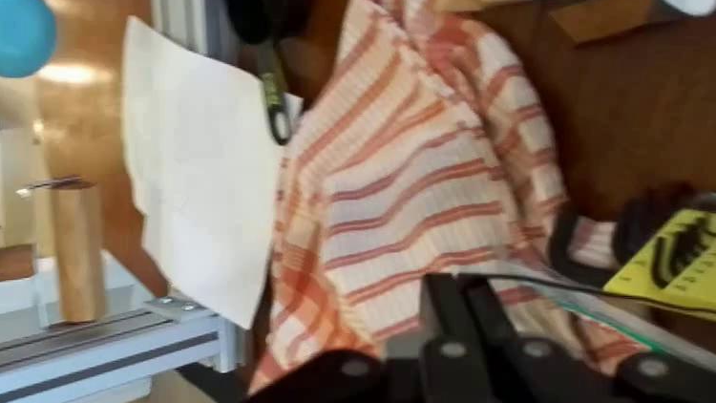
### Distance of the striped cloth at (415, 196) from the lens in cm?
Close to 45.0 centimeters.

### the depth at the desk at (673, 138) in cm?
Close to 38.3 centimeters.

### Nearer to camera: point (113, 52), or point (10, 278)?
Closer: point (10, 278)

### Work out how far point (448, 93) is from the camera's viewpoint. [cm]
Around 45.2 centimeters.

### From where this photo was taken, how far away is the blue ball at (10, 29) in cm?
Looks like 50.7 centimeters.

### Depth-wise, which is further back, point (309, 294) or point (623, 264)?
Farther: point (309, 294)

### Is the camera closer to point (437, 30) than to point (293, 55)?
yes

